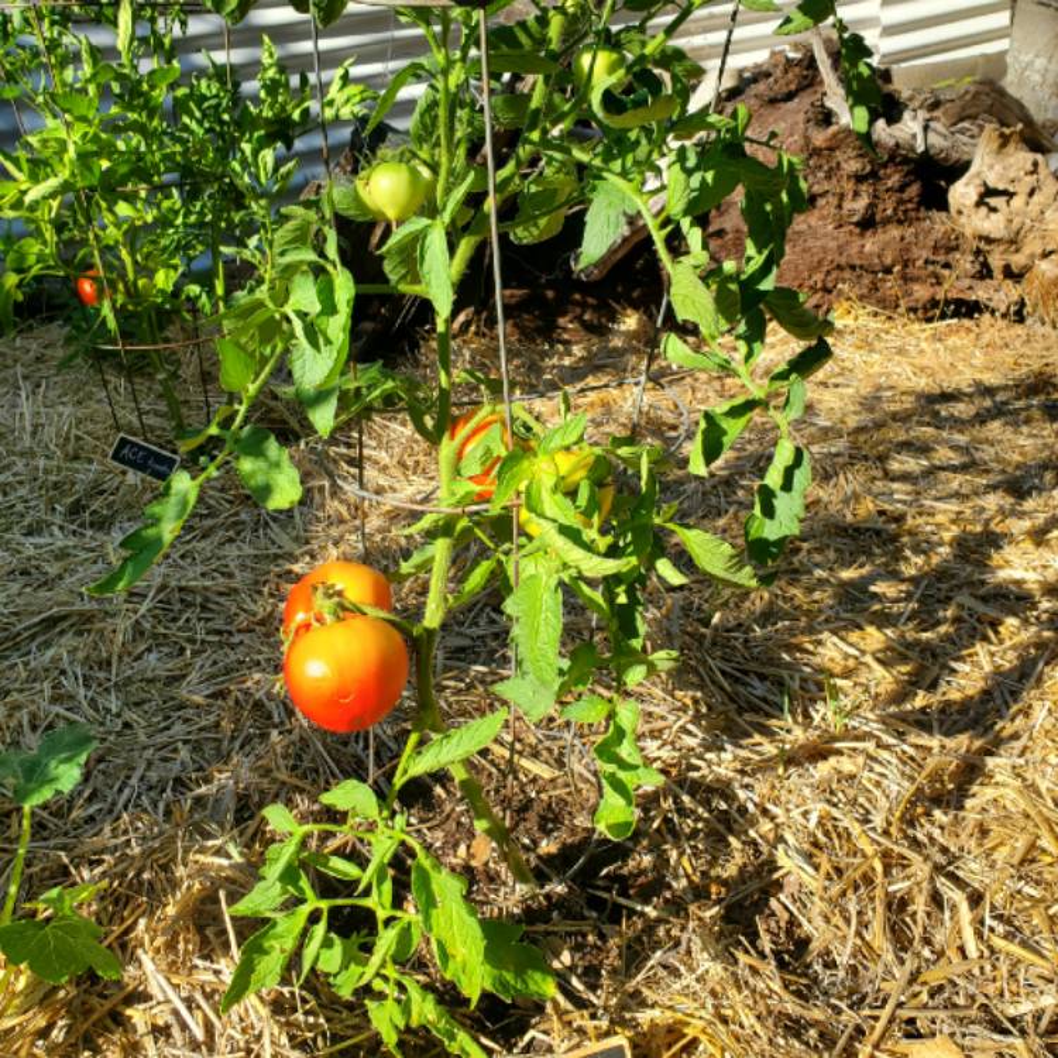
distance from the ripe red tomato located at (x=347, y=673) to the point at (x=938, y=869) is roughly 2 ft
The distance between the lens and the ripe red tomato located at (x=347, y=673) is 4 ft.
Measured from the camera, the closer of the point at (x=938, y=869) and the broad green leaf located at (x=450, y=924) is the broad green leaf located at (x=450, y=924).
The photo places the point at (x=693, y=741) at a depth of 5 ft.
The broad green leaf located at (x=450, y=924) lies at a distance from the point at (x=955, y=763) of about 2 ft.
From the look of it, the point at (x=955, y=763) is 5 ft from the camera.
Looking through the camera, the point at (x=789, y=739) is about 5 ft away.
